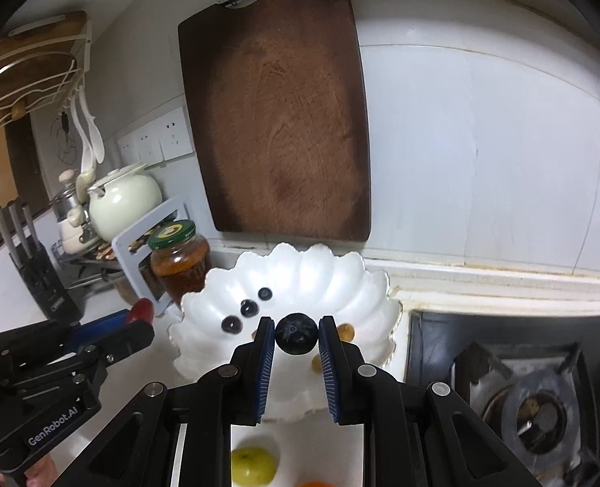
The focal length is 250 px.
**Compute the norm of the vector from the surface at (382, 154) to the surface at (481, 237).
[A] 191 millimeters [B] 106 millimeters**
A

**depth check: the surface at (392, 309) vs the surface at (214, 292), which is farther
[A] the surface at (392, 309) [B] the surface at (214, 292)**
B

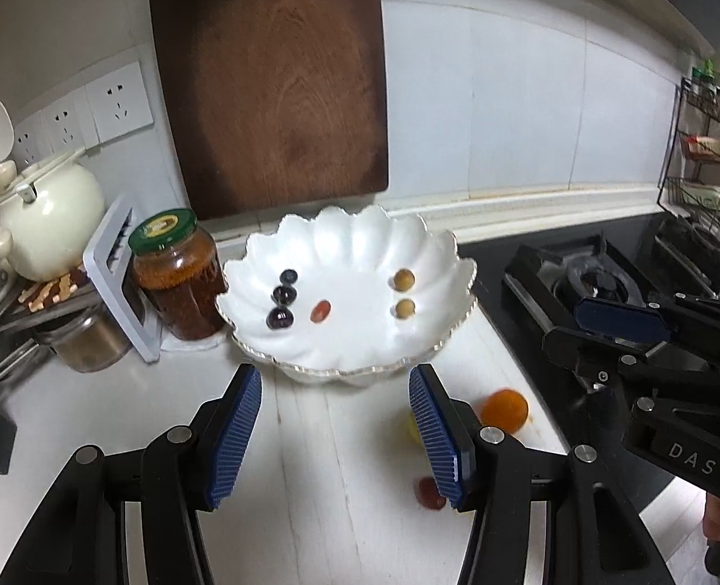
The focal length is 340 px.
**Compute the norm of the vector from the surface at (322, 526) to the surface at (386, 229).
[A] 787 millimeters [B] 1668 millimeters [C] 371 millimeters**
C

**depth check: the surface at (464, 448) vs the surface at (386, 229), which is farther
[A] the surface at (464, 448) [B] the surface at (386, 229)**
B

